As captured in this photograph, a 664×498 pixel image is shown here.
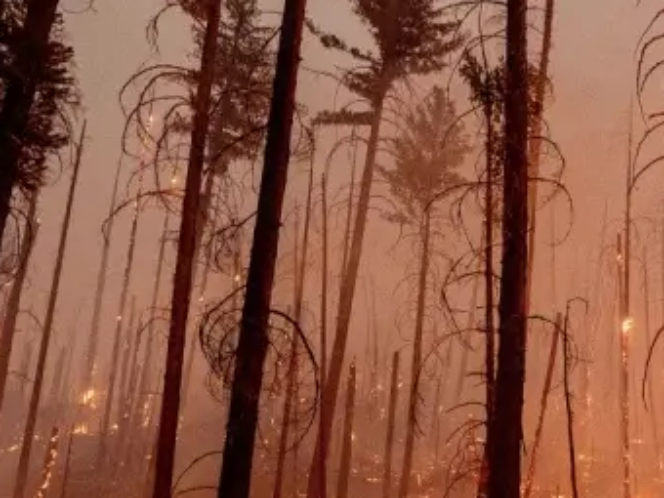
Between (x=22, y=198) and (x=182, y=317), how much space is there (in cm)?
312

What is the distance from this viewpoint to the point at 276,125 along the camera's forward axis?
10.3 m

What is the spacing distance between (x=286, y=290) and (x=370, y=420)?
22289 millimetres

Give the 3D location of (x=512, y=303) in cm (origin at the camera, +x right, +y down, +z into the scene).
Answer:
(243, 74, 961)

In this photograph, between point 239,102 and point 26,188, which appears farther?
point 239,102

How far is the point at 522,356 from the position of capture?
9.36 m

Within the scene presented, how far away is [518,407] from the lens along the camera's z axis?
9281mm

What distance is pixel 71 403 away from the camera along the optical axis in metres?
76.5

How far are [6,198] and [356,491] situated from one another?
107 ft

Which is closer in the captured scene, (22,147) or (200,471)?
(22,147)

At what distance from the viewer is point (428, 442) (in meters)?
58.5

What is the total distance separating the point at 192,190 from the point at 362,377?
64878 millimetres

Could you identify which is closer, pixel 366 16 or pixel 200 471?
pixel 366 16

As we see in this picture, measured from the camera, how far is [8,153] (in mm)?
10626

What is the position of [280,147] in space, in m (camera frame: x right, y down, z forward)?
(-0.59, -1.30, 10.17)

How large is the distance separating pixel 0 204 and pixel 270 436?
128ft

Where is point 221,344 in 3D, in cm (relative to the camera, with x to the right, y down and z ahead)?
(-122, 116, 918)

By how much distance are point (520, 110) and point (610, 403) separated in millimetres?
70534

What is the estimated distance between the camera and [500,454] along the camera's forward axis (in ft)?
29.8

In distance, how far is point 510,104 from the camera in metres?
10.3

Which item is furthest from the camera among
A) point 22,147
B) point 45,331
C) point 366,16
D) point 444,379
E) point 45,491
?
point 444,379

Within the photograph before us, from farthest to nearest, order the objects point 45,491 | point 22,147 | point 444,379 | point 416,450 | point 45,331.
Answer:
point 444,379
point 416,450
point 45,491
point 45,331
point 22,147

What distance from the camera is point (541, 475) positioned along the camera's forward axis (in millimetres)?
46034
